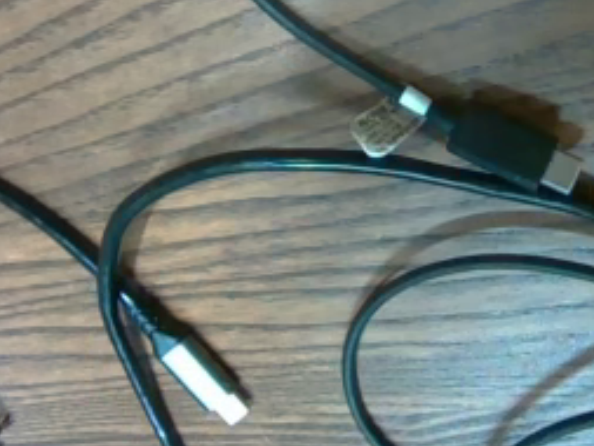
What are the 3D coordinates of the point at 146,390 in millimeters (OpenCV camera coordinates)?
(-42, 47, 229)

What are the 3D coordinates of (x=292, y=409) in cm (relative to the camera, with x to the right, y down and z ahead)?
(0.0, 5.1, 21.8)

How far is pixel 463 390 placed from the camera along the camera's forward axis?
0.640 feet

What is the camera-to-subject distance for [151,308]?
0.714 ft

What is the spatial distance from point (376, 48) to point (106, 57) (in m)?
0.07

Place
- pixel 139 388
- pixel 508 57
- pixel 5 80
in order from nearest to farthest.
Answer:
pixel 508 57, pixel 5 80, pixel 139 388

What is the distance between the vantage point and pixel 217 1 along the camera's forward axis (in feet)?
0.56

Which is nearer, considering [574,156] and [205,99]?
[574,156]

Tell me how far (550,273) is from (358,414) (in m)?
0.07

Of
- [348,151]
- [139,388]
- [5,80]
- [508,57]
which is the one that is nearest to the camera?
[508,57]

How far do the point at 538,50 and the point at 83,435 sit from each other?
0.18 m

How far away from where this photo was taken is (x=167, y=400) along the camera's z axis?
0.765ft

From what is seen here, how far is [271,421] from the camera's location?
0.22 meters

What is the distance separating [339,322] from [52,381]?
0.10 meters

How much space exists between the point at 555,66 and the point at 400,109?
1.36 inches

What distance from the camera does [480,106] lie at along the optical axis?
15.5 centimetres

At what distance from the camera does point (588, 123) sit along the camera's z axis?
15.3 centimetres

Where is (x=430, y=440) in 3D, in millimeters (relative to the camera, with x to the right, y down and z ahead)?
(36, 57, 206)

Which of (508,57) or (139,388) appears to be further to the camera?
(139,388)

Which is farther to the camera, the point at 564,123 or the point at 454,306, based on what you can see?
the point at 454,306

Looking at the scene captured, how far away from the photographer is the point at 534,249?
0.17 meters

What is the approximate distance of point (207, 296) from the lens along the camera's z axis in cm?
21.0

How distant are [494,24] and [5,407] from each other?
0.20 metres
